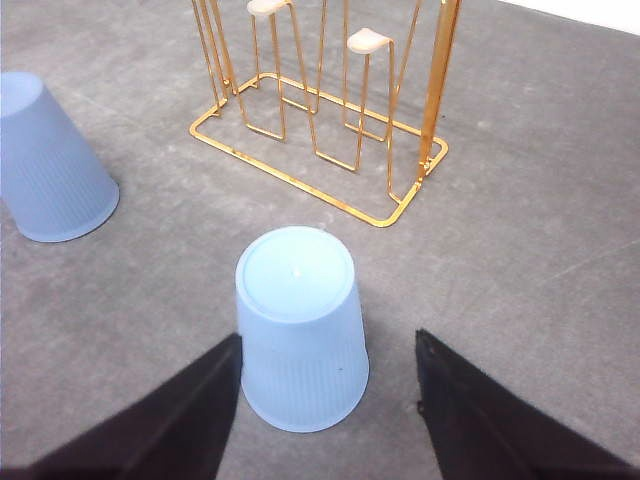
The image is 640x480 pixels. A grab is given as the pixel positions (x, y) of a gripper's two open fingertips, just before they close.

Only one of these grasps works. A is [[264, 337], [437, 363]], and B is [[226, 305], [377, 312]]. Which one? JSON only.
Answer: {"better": "B", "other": "finger_hits_object"}

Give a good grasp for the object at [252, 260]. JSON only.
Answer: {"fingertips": [[220, 328], [377, 313]]}

